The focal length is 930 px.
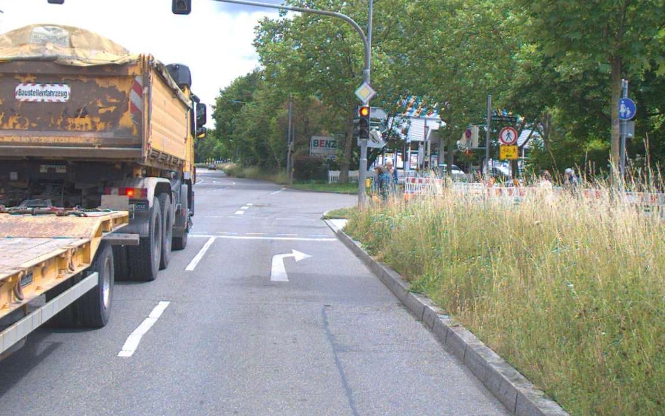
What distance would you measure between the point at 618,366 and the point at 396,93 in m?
56.3

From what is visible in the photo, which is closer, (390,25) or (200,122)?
(200,122)

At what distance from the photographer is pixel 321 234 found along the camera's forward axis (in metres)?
22.5

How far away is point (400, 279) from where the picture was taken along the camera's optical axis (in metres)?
11.9

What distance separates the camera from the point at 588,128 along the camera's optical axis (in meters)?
36.7

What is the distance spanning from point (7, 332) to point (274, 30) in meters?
56.6

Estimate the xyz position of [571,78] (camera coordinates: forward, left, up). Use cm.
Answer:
(2964, -756, 390)

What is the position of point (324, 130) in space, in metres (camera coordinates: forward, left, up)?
(69.55, 0.58, 5.51)

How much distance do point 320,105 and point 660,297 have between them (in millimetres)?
70967

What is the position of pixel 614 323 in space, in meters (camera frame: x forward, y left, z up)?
(6.27, -1.86, -0.72)

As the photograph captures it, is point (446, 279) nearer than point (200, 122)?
Yes

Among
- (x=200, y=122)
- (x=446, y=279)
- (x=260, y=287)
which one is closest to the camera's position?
(x=446, y=279)

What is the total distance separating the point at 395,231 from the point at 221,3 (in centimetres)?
1159

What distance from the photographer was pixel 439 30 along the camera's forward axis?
59434 millimetres

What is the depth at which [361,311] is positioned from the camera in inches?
404

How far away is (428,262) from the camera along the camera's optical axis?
11.2m

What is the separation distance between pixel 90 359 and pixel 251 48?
180ft

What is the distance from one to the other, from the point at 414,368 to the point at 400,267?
572cm

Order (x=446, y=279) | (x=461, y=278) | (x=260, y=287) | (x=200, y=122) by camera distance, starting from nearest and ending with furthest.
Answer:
(x=461, y=278) < (x=446, y=279) < (x=260, y=287) < (x=200, y=122)

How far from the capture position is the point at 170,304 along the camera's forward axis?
33.8 ft

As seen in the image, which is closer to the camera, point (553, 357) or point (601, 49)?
point (553, 357)

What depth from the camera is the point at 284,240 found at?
1995 cm

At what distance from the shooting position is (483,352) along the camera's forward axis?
7.26 meters
